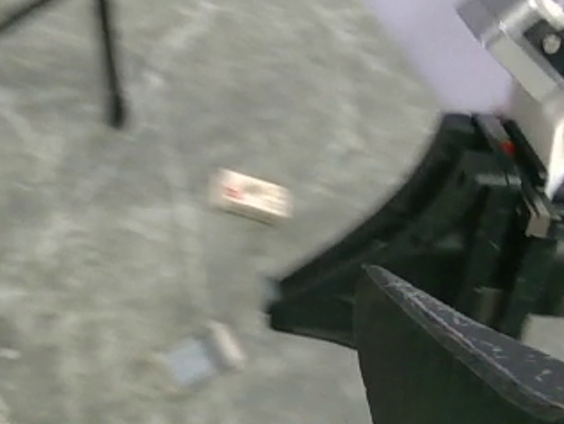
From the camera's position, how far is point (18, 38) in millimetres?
529

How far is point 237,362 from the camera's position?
1.590 ft

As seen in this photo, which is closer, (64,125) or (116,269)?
(116,269)

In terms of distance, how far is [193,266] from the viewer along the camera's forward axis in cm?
50.7

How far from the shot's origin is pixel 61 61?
1.775ft

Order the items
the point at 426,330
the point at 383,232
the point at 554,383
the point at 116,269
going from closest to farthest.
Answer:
the point at 554,383 → the point at 426,330 → the point at 383,232 → the point at 116,269

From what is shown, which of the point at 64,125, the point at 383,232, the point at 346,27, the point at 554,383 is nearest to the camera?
the point at 554,383

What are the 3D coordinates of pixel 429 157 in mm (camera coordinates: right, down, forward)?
(62, -24, 313)

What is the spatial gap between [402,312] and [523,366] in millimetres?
27

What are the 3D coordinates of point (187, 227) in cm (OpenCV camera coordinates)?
(-7.2, 1.1, 52.3)

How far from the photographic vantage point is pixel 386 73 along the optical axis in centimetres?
80.3

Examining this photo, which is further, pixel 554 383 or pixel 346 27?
pixel 346 27

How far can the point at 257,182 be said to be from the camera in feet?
1.862

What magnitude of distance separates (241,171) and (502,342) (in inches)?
19.25

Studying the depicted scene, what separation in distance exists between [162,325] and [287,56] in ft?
1.167

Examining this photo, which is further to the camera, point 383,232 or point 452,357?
point 383,232

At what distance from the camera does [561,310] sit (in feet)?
0.985

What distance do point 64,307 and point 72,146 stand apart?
0.432 ft

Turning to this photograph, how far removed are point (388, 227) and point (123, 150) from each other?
0.276 meters

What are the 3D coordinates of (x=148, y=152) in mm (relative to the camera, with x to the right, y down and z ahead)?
(-106, -47, 542)

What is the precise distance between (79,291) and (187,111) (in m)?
0.210

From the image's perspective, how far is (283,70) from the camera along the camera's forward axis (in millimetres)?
701

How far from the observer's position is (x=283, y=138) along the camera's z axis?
64.3cm
